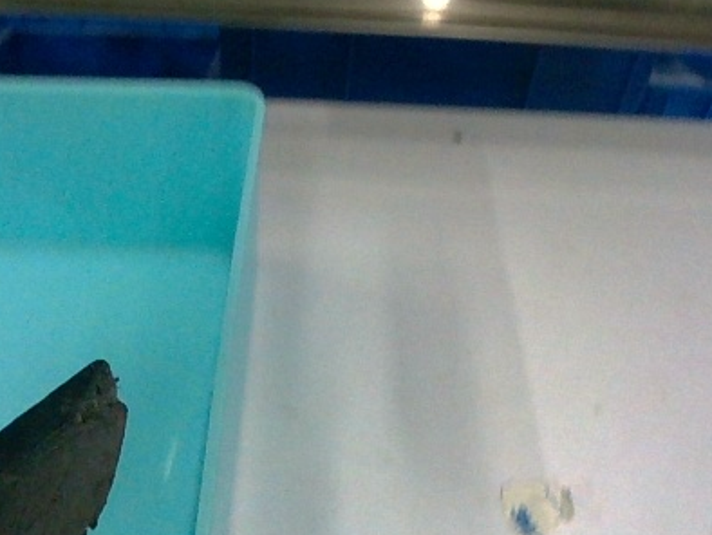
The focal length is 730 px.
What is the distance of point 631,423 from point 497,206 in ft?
0.487

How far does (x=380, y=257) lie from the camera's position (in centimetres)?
39.2

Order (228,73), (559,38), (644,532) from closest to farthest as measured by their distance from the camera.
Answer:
(644,532) → (559,38) → (228,73)

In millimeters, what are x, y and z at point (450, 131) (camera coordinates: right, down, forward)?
(63, -91, 475)

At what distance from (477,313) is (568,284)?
56 millimetres

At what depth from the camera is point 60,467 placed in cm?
8.4

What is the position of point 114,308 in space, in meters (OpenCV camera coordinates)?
(-0.118, 0.020, 0.358)

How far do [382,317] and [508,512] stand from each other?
11.1cm

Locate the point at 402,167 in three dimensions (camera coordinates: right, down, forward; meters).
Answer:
(0.029, -0.063, 0.445)

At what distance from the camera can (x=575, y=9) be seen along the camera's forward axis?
38.7cm

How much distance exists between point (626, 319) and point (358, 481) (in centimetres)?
16.5

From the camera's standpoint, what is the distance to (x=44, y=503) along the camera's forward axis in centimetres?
8.1

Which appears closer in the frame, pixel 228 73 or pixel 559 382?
pixel 559 382

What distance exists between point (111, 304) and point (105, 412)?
0.279m

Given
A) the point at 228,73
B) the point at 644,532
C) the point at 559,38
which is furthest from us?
the point at 228,73

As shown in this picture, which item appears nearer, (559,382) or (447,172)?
(559,382)

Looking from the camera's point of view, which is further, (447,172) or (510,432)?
(447,172)

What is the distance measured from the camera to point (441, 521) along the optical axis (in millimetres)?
296

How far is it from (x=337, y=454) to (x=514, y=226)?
176 millimetres

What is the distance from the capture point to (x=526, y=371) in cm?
34.8

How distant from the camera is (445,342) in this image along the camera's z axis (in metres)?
0.357

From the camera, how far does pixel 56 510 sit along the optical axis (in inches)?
3.31

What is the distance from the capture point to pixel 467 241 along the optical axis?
1.329ft
